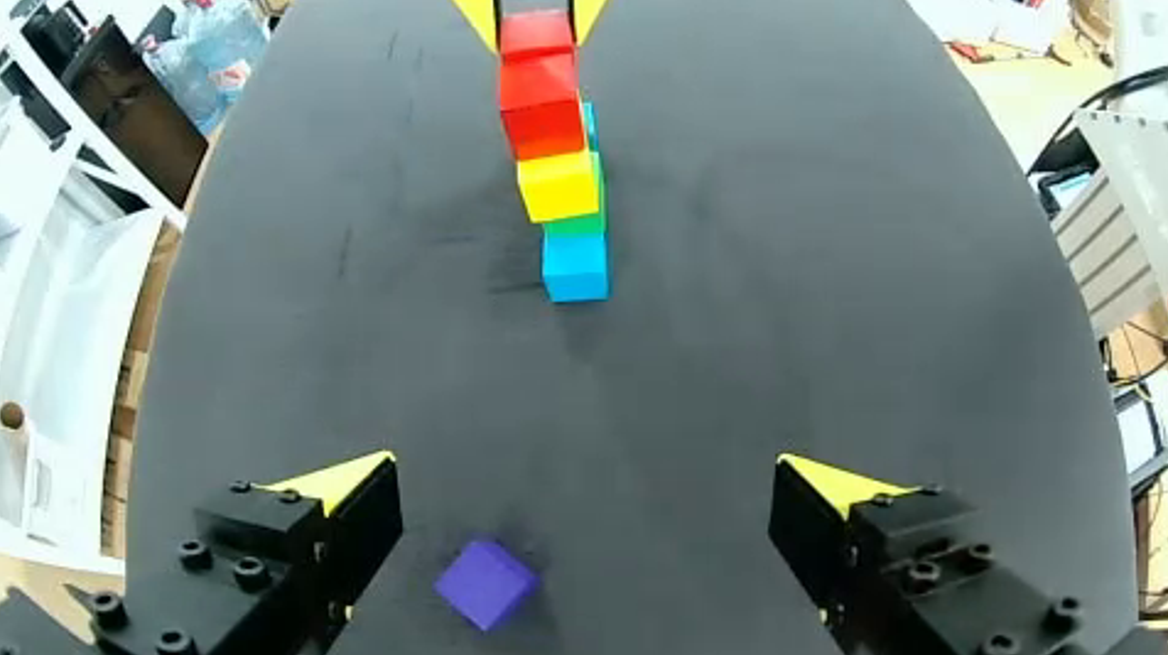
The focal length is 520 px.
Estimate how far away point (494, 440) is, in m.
0.246
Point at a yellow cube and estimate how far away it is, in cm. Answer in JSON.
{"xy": [555, 182], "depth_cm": 21.0}
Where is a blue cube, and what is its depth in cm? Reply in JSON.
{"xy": [572, 256], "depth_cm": 25.5}
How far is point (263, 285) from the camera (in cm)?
30.7
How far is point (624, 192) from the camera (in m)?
0.309
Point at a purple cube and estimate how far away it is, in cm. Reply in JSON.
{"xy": [487, 580], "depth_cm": 18.8}
